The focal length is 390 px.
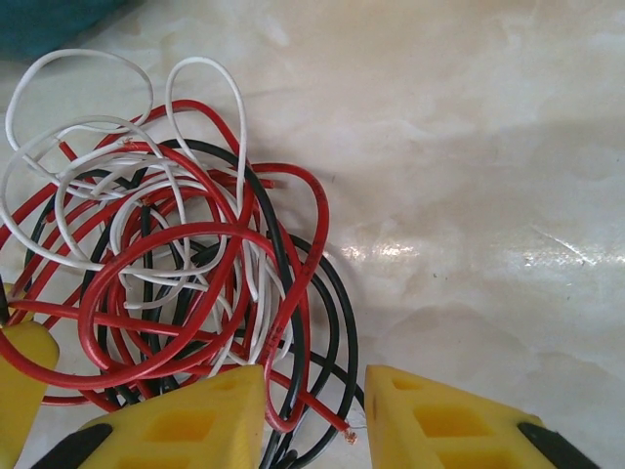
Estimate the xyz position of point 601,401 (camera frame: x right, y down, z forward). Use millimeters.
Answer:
(88, 49, 116)

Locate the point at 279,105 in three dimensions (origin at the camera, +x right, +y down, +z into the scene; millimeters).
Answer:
(-13, -51, 146)

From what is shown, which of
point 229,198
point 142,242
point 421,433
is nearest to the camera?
point 421,433

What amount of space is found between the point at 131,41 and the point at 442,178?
0.14 metres

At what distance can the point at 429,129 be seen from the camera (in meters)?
0.13

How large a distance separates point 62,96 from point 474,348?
0.21m

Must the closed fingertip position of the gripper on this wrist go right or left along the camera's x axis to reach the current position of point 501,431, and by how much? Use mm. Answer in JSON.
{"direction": "right", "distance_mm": 30}

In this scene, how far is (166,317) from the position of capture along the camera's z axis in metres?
0.16

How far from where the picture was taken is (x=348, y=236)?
139mm

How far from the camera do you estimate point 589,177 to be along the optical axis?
0.12 meters

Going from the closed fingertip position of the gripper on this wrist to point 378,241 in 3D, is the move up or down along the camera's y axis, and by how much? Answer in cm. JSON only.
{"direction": "up", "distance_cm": 3.4}

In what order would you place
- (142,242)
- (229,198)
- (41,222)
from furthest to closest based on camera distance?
(41,222)
(229,198)
(142,242)

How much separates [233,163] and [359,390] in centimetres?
9.2

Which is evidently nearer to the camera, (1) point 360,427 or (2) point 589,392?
(2) point 589,392

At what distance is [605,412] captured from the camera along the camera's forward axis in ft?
0.38

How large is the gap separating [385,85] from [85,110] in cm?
13.6

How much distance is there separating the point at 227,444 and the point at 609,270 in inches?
4.69

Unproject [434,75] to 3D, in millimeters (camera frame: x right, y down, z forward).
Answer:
(41, -55, 129)

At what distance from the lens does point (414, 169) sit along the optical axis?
13.1 centimetres

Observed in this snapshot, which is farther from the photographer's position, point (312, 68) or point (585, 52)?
point (312, 68)

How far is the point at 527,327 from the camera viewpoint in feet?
0.40

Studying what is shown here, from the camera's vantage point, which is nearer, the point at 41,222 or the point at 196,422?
the point at 196,422

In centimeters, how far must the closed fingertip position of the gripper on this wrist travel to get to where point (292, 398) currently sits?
2.8

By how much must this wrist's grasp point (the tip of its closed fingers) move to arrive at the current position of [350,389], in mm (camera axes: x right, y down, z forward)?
(12, 15, 35)

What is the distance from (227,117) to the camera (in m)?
0.15

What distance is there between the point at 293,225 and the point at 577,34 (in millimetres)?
109

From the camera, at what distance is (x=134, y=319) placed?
11.5 centimetres
